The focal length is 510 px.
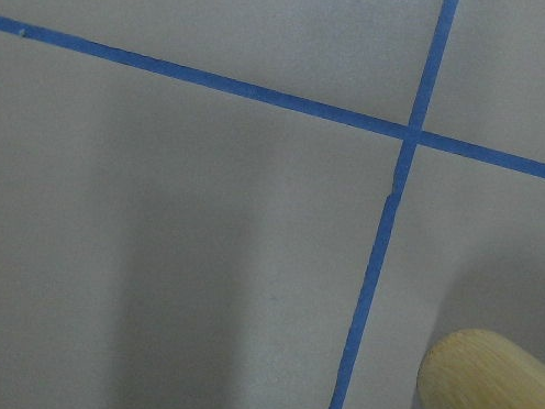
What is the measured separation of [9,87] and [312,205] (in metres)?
0.232

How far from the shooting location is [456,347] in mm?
337

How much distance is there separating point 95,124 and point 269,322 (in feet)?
0.617

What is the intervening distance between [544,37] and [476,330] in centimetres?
21.0

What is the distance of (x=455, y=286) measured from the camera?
358 mm

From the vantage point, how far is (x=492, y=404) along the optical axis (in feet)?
0.856

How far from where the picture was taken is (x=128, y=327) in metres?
0.370

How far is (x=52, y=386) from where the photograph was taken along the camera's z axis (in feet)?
1.229

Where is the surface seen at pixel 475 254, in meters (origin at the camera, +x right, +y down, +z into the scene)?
(0.143, 0.035, 0.356)

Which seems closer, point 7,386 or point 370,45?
point 370,45

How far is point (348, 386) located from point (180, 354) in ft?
0.401

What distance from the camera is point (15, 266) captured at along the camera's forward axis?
37.2cm

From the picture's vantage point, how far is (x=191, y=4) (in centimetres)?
35.7

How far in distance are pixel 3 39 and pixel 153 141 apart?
0.426 ft

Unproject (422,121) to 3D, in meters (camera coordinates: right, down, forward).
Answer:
(0.105, -0.058, 0.353)

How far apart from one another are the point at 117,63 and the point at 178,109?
0.055m

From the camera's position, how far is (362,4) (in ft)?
1.153

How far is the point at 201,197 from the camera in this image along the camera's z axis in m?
0.363

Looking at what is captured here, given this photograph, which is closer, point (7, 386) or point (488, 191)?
point (488, 191)

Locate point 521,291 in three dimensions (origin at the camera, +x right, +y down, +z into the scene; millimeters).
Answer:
(176, 62, 356)
